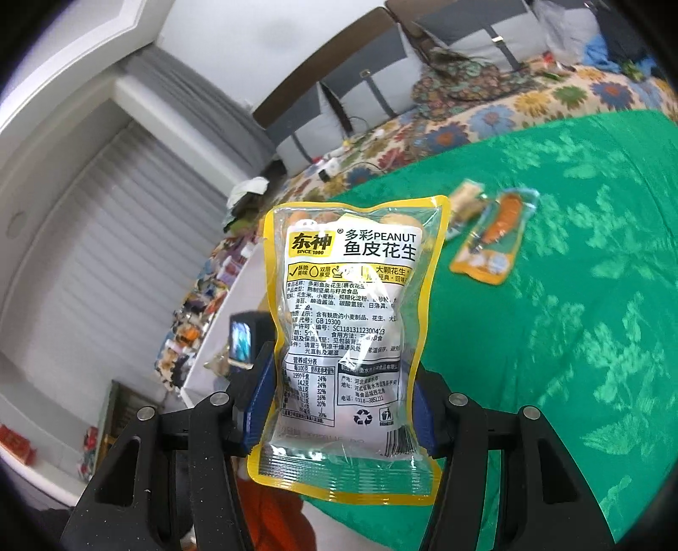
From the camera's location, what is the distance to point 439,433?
6.7 centimetres

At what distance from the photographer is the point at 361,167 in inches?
39.54

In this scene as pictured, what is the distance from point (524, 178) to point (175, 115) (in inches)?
86.55

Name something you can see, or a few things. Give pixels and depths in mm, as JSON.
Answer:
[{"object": "yellow-edged peanut packet", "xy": [347, 335], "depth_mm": 95}]

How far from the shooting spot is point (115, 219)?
213.2 centimetres

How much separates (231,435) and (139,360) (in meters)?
3.198

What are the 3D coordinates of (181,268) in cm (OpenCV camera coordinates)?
(-182.9, -14.5, 271.4)

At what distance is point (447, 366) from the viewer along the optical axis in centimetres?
27.4

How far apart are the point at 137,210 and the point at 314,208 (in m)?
3.300

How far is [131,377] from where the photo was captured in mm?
2141

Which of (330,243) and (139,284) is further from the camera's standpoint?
(139,284)

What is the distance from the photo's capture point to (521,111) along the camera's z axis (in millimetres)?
519

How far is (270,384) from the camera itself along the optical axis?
9.3 cm

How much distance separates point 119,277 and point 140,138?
5.842 ft

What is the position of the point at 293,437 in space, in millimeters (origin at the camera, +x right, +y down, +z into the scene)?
(-17, 63, 92)

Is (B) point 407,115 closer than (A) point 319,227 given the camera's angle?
No

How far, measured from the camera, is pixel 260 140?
1809mm

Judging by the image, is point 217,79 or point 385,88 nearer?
point 385,88
